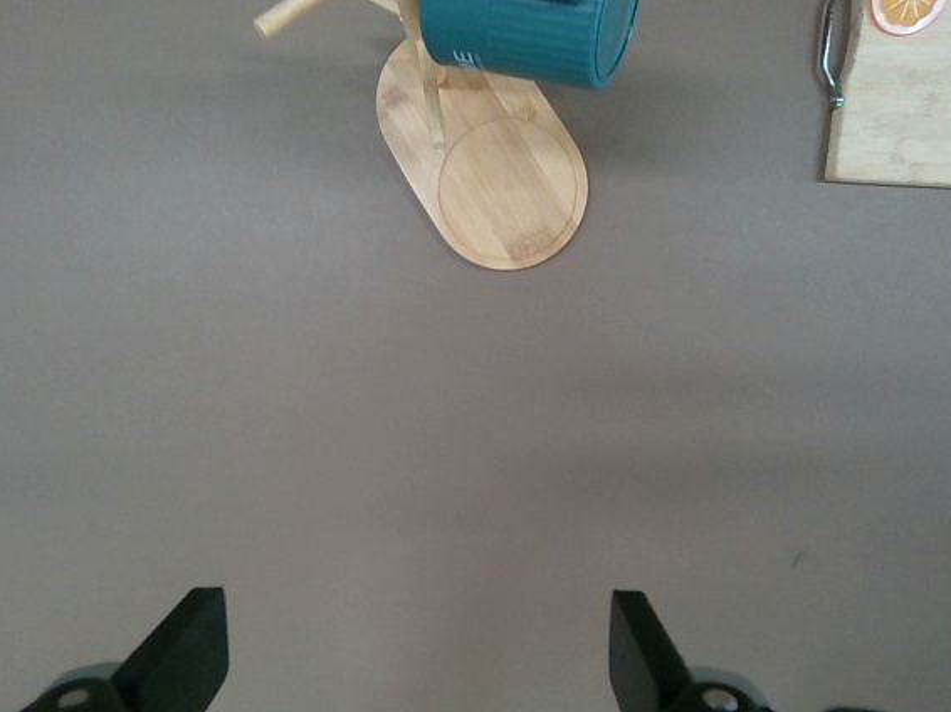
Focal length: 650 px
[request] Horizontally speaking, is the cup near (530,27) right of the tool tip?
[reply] yes
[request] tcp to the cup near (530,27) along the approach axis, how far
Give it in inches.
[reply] Looks like 7.0 inches.
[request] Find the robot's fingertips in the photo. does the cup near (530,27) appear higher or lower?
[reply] In the photo, the cup near (530,27) appears higher than the robot's fingertips.
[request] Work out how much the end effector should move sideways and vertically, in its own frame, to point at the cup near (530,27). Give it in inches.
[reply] It's 1.8 inches to the right and 8.8 inches up.
